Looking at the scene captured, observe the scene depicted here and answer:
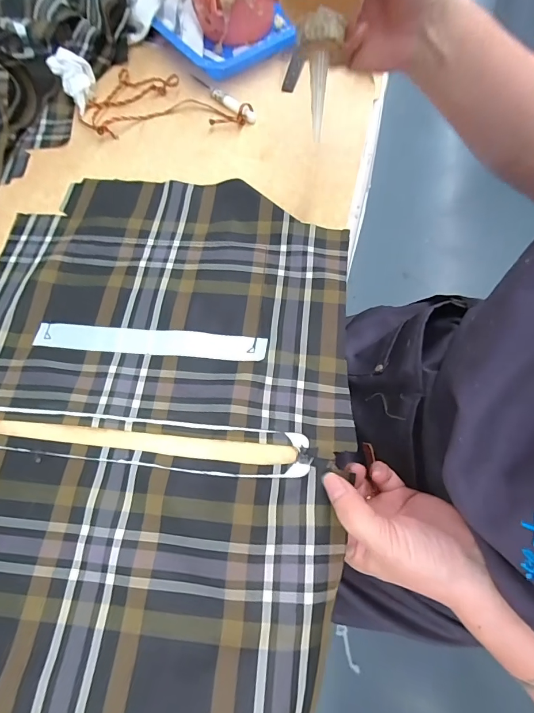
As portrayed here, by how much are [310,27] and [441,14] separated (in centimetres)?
10.3

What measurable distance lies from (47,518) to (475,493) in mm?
299

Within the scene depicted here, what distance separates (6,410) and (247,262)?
0.250 metres

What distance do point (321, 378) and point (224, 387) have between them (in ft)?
0.269

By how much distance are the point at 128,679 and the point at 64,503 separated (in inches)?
4.86

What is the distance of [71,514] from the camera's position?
27.9 cm

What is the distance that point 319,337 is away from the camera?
330 mm

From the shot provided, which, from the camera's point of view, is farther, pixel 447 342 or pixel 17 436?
pixel 447 342

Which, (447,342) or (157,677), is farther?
(447,342)

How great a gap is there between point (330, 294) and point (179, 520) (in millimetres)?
231

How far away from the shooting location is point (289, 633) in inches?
9.39

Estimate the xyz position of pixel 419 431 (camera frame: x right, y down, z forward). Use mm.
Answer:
(133, 65, 322)

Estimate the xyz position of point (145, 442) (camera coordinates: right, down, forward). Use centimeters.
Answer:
(-9.8, 6.9, 29.8)

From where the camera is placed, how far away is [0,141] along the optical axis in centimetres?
42.8

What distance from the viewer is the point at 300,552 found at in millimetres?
254

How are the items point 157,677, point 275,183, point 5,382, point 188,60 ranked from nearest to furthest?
1. point 157,677
2. point 5,382
3. point 275,183
4. point 188,60

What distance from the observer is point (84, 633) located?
0.247m

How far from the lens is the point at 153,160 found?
0.435m

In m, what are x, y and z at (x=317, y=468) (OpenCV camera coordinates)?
(0.038, 0.083, 0.275)

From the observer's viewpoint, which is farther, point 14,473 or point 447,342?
point 447,342

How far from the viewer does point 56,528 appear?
276 millimetres

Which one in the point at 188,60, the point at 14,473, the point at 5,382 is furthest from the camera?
the point at 188,60

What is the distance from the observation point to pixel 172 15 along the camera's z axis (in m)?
0.503
